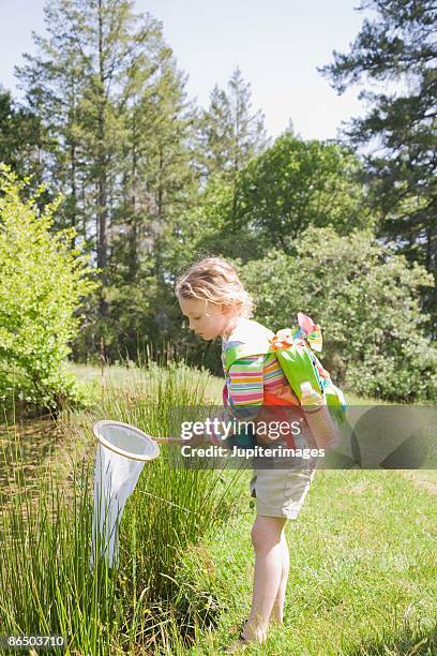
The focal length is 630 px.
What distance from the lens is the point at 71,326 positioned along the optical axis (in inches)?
312

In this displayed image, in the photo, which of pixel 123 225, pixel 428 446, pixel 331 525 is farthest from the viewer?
pixel 123 225

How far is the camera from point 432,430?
266 inches

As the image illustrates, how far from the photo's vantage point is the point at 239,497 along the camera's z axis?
12.4 feet

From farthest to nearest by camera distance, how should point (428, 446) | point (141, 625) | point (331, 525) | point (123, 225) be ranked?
point (123, 225) > point (428, 446) > point (331, 525) > point (141, 625)

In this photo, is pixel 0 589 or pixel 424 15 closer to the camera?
pixel 0 589

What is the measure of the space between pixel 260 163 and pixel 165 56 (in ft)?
15.7

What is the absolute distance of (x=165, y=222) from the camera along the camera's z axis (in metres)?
22.0

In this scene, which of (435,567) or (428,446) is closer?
(435,567)

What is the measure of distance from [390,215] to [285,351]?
15.5m

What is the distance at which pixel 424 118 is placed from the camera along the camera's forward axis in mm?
14477

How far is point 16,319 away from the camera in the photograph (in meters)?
7.32

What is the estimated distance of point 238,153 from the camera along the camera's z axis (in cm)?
2373

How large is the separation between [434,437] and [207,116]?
19.2 metres

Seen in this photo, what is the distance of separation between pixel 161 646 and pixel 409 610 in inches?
36.4

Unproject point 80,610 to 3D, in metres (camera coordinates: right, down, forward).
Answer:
(-0.48, 0.98, 2.20)

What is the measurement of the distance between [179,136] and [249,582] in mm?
20946

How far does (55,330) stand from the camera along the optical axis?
7312 mm

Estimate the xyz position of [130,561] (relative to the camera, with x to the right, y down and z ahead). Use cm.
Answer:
(-38, 100, 271)

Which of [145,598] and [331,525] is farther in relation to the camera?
[331,525]

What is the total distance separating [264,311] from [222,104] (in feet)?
43.4

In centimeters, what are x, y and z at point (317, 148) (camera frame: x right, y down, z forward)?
(339, -614, 2156)

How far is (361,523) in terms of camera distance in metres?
3.44
